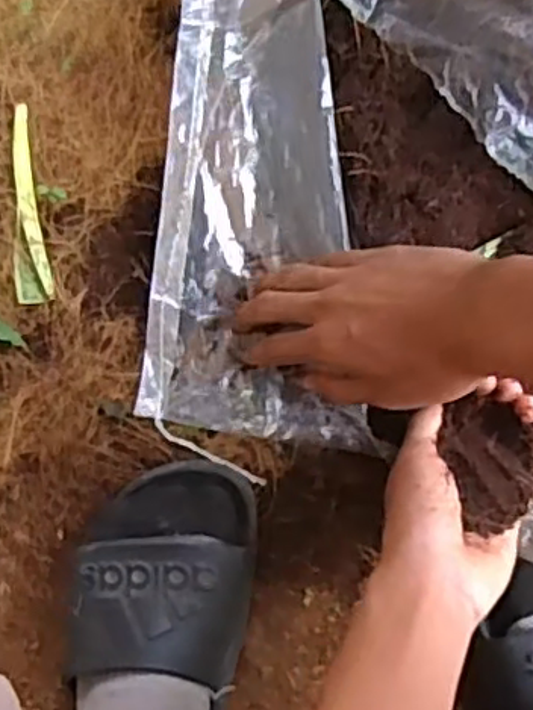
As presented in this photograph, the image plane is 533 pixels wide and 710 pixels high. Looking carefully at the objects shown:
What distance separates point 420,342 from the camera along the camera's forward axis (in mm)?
453

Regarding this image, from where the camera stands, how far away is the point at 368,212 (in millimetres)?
570

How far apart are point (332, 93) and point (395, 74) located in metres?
0.042

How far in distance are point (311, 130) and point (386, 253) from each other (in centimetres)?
11.5

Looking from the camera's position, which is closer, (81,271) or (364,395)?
(364,395)

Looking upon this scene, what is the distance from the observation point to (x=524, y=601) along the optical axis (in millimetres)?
563

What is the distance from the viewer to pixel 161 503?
54.2 cm

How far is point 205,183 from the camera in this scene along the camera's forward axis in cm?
57.6

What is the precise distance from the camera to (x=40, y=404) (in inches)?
22.05

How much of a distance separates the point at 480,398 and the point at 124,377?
0.224 meters

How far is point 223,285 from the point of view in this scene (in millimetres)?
583

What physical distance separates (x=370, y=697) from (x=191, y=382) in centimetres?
24.2

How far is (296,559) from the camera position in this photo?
1.919 ft

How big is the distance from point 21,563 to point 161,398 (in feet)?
0.500

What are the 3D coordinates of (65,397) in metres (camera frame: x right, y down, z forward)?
(-0.133, 0.029, 0.562)

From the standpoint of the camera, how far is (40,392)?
0.561 meters

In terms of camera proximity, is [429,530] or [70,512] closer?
[429,530]

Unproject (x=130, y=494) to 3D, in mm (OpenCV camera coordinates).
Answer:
(-89, 92, 556)

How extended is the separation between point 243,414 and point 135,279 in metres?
0.116

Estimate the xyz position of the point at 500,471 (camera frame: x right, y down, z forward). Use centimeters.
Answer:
(13.2, 6.8, 51.7)
